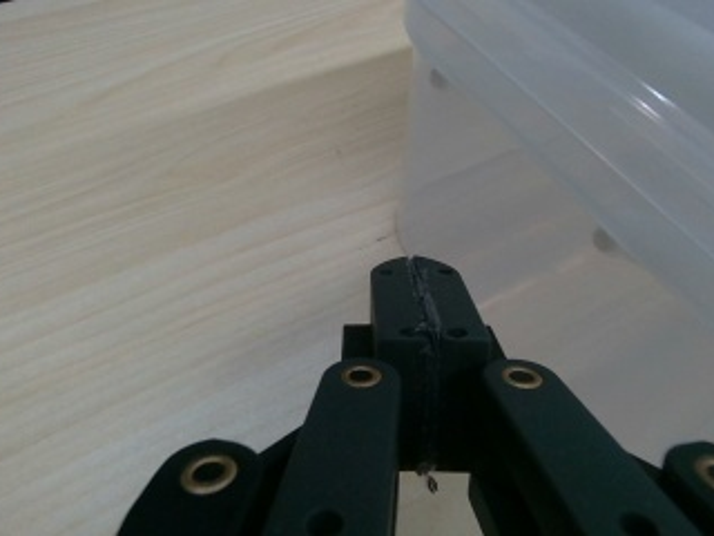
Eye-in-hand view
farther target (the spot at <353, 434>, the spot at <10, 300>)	The spot at <10, 300>
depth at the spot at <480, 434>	7.7 cm
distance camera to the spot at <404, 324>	8.7 cm
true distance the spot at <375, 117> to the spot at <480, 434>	19.3 cm
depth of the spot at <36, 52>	26.4 cm
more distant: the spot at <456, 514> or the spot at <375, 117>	The spot at <375, 117>
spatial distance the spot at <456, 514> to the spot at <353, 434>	10.1 cm
